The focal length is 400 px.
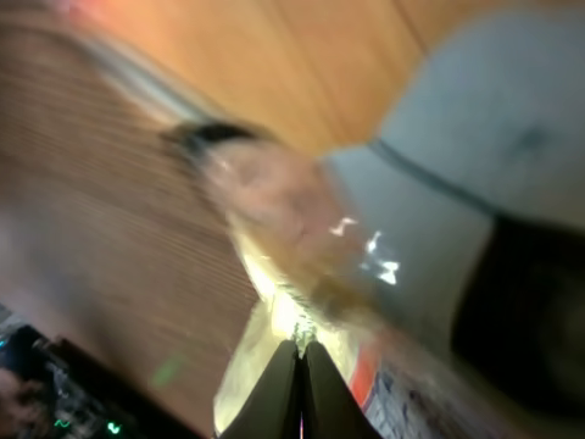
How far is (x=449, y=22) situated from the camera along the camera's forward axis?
7.1 cm

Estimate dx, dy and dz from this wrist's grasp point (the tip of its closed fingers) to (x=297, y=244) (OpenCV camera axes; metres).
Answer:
(0.000, -0.026, 0.030)

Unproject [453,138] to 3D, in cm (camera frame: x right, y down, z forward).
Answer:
(3.3, -1.7, 8.1)

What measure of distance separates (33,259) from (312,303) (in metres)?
0.286

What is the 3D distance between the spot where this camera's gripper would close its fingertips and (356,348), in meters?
0.046

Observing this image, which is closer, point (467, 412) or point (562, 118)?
point (562, 118)

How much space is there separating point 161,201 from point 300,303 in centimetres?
7.1

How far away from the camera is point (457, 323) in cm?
10.9

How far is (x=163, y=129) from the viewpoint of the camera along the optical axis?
13.2 centimetres

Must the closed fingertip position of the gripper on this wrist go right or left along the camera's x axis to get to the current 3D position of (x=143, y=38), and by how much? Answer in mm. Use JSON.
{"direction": "left", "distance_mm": 45}

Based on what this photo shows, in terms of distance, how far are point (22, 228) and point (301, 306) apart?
25.6 centimetres

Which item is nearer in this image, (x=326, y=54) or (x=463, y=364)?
(x=326, y=54)

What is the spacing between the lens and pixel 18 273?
1.256 feet

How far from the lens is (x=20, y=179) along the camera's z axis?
0.235m

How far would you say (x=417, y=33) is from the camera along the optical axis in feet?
0.244

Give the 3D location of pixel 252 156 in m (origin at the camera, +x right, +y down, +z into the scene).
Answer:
(-0.012, -0.018, 0.116)

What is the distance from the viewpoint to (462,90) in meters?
0.075

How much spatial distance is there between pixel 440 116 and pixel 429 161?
1.1cm

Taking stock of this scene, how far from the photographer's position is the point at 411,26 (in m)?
0.074

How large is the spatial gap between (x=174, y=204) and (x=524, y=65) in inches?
4.92

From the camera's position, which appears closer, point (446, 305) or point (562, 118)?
point (562, 118)

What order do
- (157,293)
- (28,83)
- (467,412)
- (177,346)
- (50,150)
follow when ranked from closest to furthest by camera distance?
1. (467,412)
2. (28,83)
3. (50,150)
4. (157,293)
5. (177,346)

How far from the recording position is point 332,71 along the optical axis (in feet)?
0.287

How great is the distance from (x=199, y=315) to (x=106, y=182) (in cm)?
7.9

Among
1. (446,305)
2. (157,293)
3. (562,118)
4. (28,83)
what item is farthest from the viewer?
(157,293)

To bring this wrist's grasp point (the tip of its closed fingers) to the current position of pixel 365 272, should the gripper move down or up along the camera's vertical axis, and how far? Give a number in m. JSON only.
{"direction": "up", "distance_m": 0.019}

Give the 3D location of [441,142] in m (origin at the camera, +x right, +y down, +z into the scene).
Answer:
(0.032, -0.016, 0.083)
